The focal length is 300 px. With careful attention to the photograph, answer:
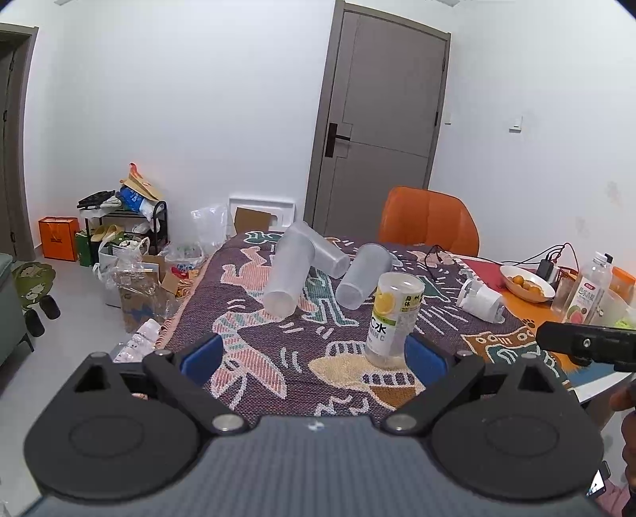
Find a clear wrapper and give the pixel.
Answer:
(483, 304)

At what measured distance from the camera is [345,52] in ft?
5.09

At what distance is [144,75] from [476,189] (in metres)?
2.23

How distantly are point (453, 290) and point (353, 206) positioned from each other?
4.731ft

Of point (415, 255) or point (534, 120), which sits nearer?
point (415, 255)

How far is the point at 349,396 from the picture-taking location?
13.28 inches

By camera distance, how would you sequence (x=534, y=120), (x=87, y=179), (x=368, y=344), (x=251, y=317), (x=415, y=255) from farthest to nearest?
(x=87, y=179) > (x=534, y=120) > (x=415, y=255) > (x=251, y=317) > (x=368, y=344)

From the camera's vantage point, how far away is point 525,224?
41.71 inches

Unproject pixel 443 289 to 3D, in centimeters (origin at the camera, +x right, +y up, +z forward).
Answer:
(29.4, -5.5, 63.4)

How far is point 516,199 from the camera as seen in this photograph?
111.5 centimetres

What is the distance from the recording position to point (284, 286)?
0.46 metres

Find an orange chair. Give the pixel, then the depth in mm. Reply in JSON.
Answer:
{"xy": [429, 220], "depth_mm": 1138}

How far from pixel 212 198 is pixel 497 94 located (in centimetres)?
188.2

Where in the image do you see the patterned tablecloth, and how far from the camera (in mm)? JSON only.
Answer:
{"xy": [254, 358], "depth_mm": 369}

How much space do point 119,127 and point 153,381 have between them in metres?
2.24

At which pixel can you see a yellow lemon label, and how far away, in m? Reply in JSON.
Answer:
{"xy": [384, 304], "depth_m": 0.353}

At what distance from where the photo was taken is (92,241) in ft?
5.35

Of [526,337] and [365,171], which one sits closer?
[526,337]

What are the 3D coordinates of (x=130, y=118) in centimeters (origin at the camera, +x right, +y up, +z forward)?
(-127.7, 102.1, 156.3)

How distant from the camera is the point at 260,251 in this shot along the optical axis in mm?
692

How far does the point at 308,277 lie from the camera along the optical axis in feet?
1.96
